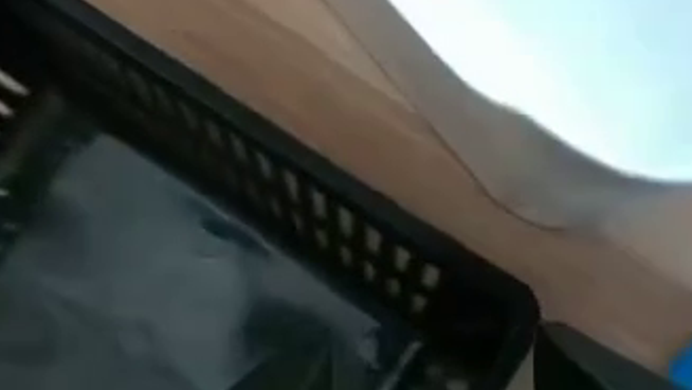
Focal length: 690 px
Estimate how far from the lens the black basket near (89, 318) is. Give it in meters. 0.184 m
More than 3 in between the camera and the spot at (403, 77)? Yes
